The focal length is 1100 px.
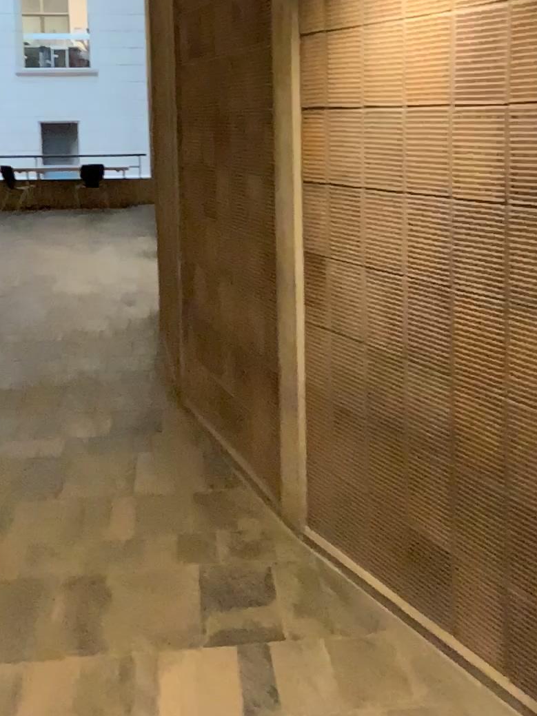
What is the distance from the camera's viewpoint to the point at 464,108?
285 centimetres

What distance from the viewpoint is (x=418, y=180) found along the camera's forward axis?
3107 millimetres

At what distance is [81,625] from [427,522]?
1.09 metres

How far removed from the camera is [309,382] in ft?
13.1

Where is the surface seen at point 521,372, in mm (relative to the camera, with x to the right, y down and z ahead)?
(637, 36, 2772)

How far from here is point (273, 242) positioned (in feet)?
13.8

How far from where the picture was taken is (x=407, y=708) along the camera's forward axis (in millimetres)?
2946

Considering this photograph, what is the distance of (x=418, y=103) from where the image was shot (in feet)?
10.0

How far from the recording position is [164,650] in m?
3.28

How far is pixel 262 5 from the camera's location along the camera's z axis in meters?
4.04

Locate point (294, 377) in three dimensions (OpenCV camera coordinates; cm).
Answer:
(9, 7, 412)

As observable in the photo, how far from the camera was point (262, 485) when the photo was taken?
460 cm

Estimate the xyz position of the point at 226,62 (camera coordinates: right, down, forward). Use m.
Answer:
(-0.18, -1.23, 4.48)

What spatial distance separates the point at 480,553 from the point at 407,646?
16.7 inches
